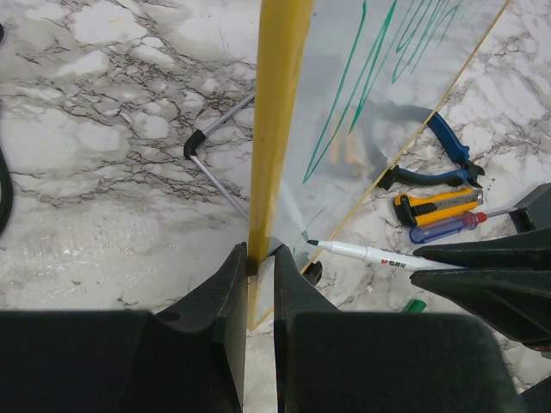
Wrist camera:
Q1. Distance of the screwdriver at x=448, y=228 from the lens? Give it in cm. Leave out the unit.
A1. 39.5

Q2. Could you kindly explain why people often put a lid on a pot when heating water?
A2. A lid traps heat and steam, so the water boils faster and uses less energy.

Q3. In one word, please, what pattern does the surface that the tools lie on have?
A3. Marbled

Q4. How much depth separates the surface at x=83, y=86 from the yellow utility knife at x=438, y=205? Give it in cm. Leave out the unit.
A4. 11.8

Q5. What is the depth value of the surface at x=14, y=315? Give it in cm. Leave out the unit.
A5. 3.4

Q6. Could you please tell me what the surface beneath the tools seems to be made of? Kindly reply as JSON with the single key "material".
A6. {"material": "marble or a marble-look material"}

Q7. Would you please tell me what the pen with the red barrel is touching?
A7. The pen's barrel is white, not red; it's touching the board.

